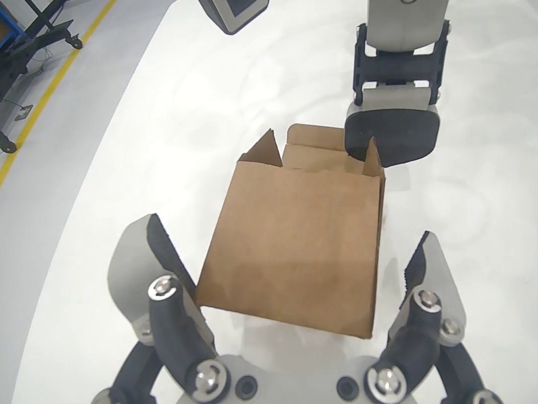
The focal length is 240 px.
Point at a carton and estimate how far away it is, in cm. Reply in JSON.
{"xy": [298, 242], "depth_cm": 10.4}
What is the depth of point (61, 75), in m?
1.52
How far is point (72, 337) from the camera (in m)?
0.18
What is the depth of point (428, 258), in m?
0.10
